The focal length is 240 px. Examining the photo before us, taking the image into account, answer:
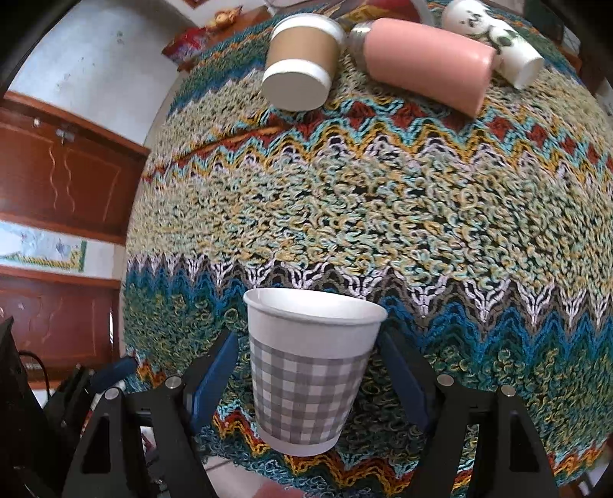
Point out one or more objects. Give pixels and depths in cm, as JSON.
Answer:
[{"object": "cup", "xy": [306, 367], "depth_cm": 8.8}]

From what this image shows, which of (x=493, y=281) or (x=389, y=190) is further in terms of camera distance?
(x=389, y=190)

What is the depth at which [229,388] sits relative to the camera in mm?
179

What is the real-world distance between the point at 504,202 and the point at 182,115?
1.325 feet

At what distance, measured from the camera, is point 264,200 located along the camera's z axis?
183 millimetres

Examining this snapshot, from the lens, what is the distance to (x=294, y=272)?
0.542 ft

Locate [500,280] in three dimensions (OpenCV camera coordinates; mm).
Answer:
(117, 6, 110)

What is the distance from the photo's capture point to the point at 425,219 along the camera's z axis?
132mm

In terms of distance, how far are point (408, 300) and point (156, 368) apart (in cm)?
28.5

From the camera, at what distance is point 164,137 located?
275 millimetres

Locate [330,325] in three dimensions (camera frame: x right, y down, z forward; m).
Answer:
(0.008, 0.020, 0.085)

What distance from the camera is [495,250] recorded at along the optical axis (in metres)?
0.112

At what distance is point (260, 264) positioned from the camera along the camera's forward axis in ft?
0.577

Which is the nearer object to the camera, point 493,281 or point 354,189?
point 493,281

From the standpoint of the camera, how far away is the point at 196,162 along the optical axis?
0.224 m

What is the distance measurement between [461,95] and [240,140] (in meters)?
0.200

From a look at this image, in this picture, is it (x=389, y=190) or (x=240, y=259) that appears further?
(x=240, y=259)

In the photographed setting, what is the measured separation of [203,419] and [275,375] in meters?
0.037
